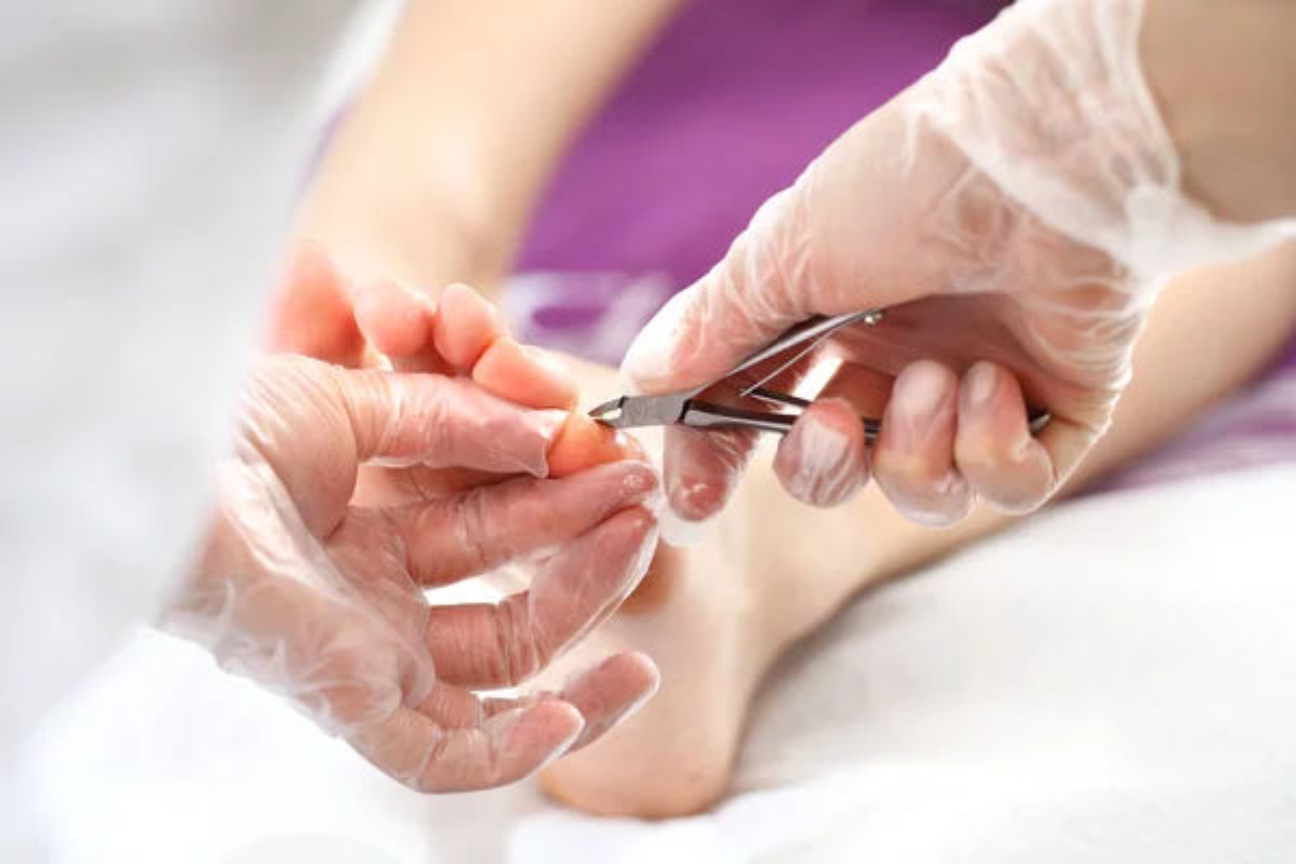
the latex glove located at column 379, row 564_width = 10.7 cm
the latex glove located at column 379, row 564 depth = 58.9 cm
